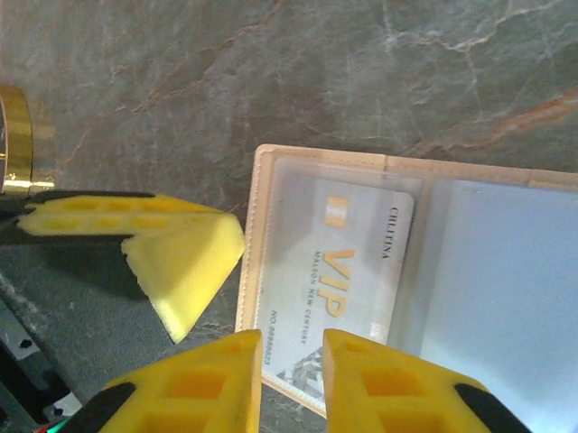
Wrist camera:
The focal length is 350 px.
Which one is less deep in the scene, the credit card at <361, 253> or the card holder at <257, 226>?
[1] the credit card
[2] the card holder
[1] the credit card
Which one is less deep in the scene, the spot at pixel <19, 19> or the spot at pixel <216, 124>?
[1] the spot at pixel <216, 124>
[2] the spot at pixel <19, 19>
[1] the spot at pixel <216, 124>
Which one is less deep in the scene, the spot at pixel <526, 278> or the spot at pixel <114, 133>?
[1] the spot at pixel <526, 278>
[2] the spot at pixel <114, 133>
[1] the spot at pixel <526, 278>
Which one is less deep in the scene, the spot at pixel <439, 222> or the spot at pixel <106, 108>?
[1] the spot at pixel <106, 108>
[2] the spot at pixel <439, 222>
[2] the spot at pixel <439, 222>
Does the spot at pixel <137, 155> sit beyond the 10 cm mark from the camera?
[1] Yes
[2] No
[1] Yes
